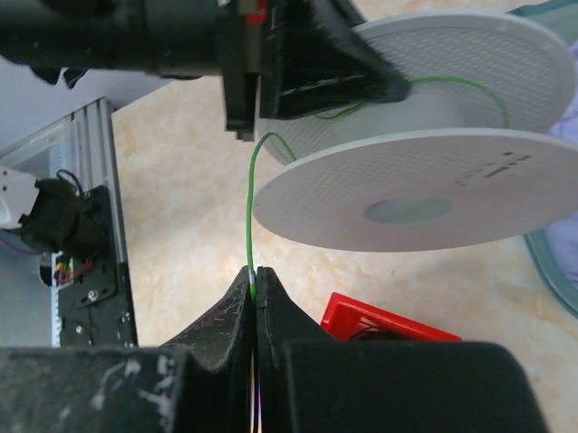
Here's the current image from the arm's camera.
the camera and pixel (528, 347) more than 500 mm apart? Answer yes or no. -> no
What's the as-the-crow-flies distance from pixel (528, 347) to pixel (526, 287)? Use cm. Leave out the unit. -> 6
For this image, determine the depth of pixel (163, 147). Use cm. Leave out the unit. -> 64
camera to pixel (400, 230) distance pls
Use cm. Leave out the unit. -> 27
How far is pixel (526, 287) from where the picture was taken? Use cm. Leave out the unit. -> 41
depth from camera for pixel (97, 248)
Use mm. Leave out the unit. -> 567
